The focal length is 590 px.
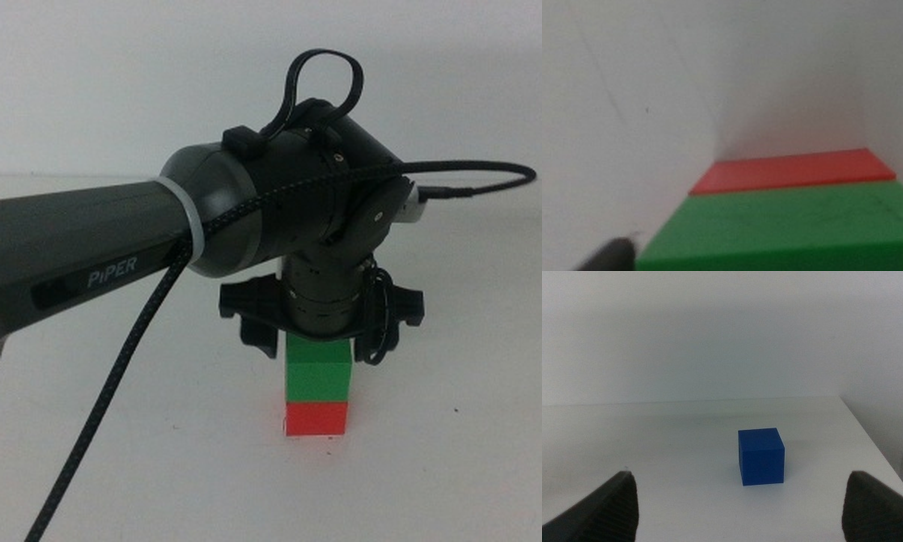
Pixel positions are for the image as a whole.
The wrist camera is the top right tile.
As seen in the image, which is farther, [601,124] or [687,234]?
[601,124]

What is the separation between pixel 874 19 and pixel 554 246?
0.410 feet

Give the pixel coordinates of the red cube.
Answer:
(792, 170)

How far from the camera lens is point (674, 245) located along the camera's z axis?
0.370 ft

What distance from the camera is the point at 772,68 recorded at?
185 millimetres

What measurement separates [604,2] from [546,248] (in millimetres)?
80

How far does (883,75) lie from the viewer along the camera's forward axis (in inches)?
7.22

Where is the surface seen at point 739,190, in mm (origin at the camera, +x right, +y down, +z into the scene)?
(5, 15, 159)

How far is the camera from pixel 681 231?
0.12 m

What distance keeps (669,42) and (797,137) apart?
50 millimetres

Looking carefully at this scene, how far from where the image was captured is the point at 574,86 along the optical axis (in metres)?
0.19

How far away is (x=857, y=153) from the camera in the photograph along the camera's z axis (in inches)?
7.21

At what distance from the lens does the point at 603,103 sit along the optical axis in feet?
0.63

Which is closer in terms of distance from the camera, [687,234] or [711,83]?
[687,234]

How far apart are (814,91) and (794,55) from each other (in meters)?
0.01

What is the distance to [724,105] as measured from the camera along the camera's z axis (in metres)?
0.19

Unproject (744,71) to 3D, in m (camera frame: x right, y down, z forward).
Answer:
(0.007, -0.020, 0.186)
